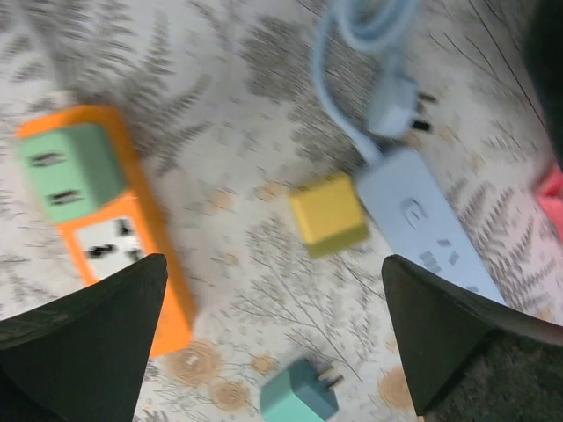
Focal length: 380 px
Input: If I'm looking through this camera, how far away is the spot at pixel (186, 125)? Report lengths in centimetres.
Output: That's 24 centimetres.
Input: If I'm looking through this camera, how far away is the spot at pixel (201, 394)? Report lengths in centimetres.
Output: That's 29 centimetres.
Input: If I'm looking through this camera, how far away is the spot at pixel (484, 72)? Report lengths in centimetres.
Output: That's 25 centimetres.
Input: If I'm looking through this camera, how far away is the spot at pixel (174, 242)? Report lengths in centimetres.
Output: That's 26 centimetres.
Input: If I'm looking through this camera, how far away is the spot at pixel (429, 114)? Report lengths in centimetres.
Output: That's 25 centimetres.
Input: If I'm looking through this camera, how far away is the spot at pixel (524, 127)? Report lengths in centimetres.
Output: That's 26 centimetres.
